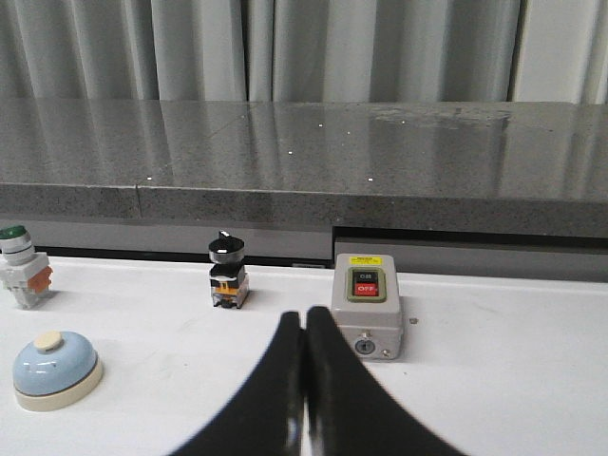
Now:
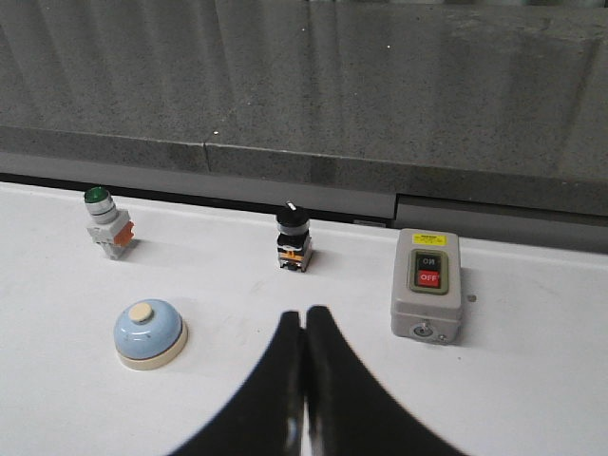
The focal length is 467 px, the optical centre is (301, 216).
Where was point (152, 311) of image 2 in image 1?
[62, 340]
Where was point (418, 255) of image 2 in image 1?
[355, 272]
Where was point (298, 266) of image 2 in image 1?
[233, 303]
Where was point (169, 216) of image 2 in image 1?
[95, 269]
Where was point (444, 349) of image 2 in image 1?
[388, 366]
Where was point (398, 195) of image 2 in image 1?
[334, 230]
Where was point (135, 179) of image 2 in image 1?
[61, 236]
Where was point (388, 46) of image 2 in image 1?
[320, 125]
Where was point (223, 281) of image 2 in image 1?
[150, 322]
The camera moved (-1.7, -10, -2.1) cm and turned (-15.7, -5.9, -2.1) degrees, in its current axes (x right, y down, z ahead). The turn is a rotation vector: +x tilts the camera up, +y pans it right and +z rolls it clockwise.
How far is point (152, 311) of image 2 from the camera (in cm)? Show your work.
Same point in image 1: (62, 340)
Lens distortion: small
Corrected for the turn = (62, 340) rotated by (15.7, 5.9, 2.1) degrees = (124, 199)
Disparity in y = 199 - 311 = -112 px
Pixels from centre = 199 - 216 = -17 px
Depth = (focal length * move down - pixels from centre * move ahead) / disparity = (467 * (-10) - (-17) * (-2.1)) / (-112) = (-4670 - 35.7) / (-112) = -4705.7 / (-112) = 42.0 cm
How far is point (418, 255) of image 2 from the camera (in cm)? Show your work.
Same point in image 1: (355, 272)
Lens distortion: small
Corrected for the turn = (355, 272) rotated by (15.7, 5.9, 2.1) degrees = (405, 146)
Disparity in y = 146 - 255 = -109 px
Pixels from centre = 146 - 216 = -70 px
Depth = (focal length * move down - pixels from centre * move ahead) / disparity = (467 * (-10) - (-70) * (-2.1)) / (-109) = (-4670 - 147) / (-109) = -4817 / (-109) = 44.2 cm
